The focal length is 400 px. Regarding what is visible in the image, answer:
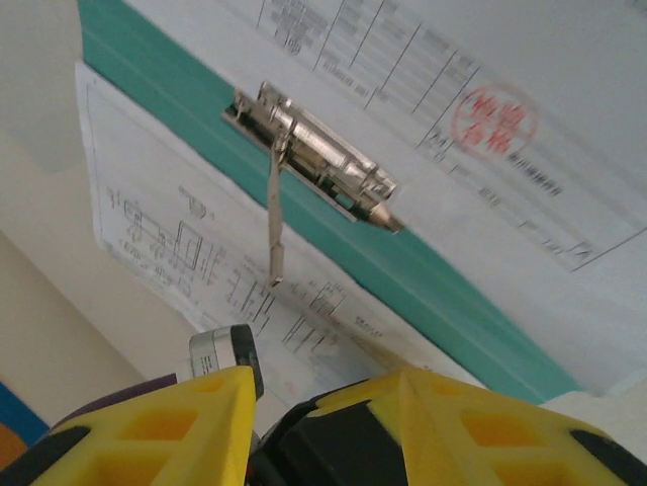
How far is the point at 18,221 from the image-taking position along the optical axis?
0.51 m

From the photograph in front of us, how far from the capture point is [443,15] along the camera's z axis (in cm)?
11.7

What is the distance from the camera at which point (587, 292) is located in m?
0.14

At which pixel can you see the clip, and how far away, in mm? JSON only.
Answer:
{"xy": [314, 158], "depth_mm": 178}

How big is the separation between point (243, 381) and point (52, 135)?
1.037ft

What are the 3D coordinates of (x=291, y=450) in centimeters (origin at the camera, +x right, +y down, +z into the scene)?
(-1.4, 9.5, 18.1)

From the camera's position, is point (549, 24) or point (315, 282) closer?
point (549, 24)

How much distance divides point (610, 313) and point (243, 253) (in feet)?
0.63

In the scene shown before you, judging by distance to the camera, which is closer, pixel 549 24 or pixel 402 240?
pixel 549 24

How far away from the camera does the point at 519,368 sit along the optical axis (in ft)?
0.61

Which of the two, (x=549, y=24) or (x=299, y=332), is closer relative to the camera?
(x=549, y=24)

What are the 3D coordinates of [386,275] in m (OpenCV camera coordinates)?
(0.032, 0.016, 0.197)

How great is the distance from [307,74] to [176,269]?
8.86 inches

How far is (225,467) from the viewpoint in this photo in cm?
7.1

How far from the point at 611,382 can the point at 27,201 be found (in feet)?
1.75

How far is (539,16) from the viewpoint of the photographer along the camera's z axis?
105 mm

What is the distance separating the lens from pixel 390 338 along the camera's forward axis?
22.5 cm

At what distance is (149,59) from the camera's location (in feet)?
0.65
